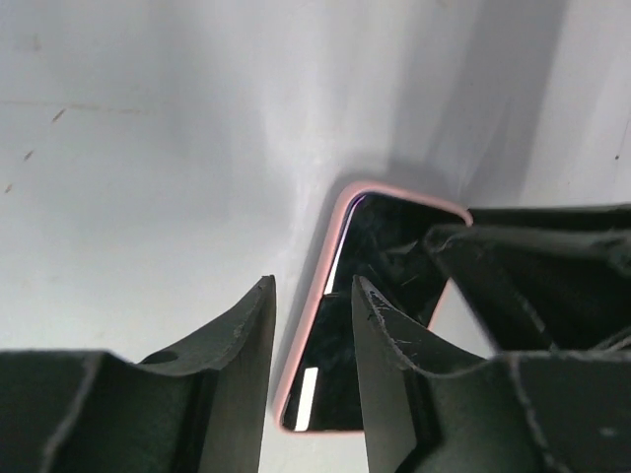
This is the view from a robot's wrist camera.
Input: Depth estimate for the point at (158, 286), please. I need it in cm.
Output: 17.6 centimeters, roughly.
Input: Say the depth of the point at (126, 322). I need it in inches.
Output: Somewhere near 7.0 inches.
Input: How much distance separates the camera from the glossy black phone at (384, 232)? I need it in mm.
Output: That's 191 millimeters.
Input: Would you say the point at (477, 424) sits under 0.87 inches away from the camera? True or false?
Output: false
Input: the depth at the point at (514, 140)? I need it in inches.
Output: The point at (514, 140) sits about 8.0 inches away.
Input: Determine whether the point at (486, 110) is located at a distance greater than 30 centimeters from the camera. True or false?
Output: false
